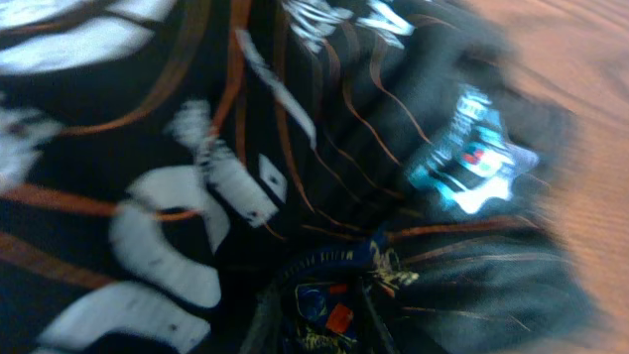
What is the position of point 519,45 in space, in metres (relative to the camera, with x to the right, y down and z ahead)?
(0.169, -0.109, 0.262)

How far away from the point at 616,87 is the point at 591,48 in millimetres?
42

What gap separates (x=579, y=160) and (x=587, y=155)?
1.0 centimetres

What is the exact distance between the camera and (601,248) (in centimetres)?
25.9

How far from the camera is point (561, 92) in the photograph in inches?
10.49

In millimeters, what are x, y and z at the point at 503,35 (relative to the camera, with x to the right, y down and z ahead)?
(154, -115, 258)

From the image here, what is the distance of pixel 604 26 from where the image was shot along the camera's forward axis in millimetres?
286

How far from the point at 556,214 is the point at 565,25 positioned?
166 millimetres

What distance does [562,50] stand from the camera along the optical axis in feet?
0.892

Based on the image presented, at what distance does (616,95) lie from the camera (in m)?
0.280

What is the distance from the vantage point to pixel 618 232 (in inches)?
10.41

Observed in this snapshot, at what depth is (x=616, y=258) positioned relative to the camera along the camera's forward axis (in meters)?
0.261

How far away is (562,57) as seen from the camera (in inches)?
10.67

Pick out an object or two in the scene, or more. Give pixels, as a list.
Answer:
- jersey (294, 147)
